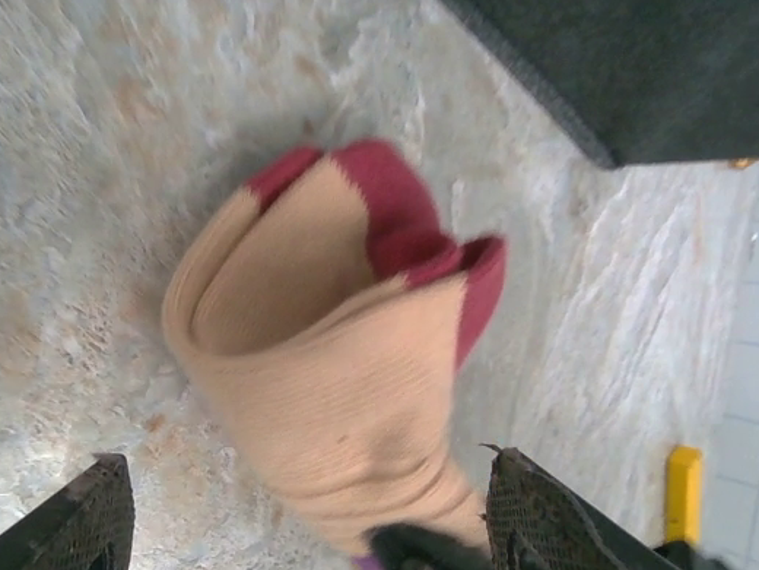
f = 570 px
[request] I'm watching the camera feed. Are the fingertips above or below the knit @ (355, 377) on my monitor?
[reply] Below.
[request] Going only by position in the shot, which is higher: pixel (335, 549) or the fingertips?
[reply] The fingertips.
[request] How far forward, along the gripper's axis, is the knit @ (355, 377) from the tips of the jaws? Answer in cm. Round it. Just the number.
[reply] 4
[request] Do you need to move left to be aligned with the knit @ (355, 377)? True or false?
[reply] False.
